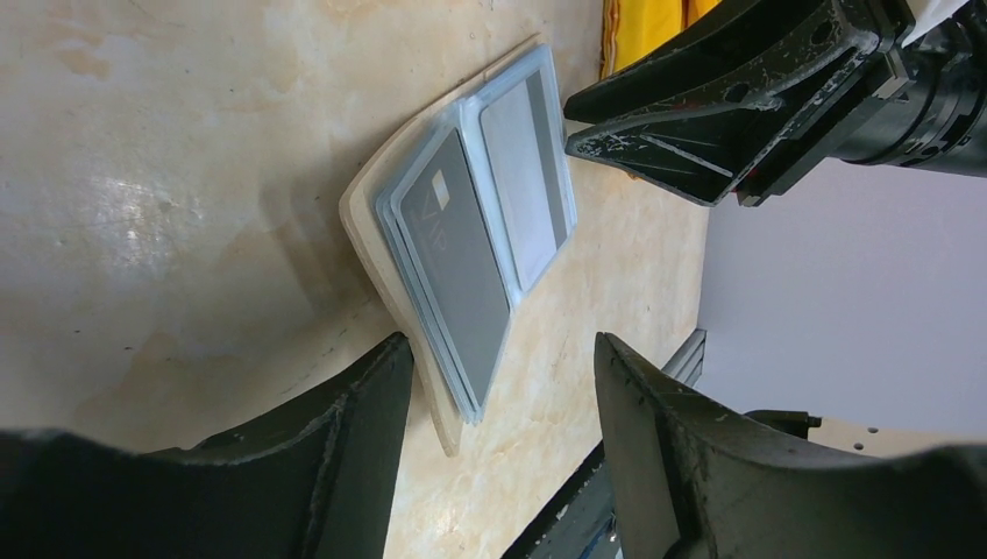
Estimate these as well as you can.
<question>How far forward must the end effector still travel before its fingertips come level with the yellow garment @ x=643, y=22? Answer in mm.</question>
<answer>253 mm in the pointing direction.</answer>
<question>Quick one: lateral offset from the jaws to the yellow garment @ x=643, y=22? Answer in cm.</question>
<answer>That's 9 cm to the right.</answer>
